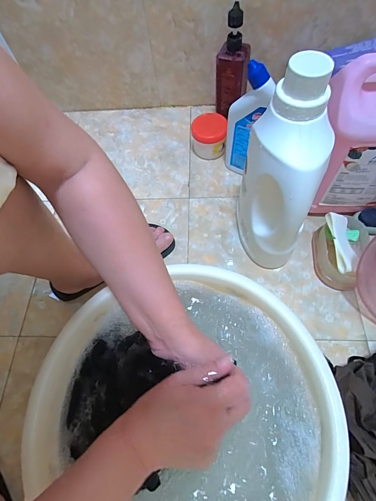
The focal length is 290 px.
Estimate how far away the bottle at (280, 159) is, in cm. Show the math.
Endpoints: (316, 52), (256, 264)
Physical size ≈ 33.2 cm
Size in the image = √((316 - 256)² + (264 - 52)²) = 220 px
Distance = focal length · physical size / size in the image = 290 · 33.2 / 220 = 43.8 cm
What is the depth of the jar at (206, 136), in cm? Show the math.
Endpoints: (208, 112), (208, 160)
Physical size ≈ 10.9 cm
Size in the image = 160 - 112 = 48 px
Distance = focal length · physical size / size in the image = 290 · 10.9 / 48 = 65.9 cm
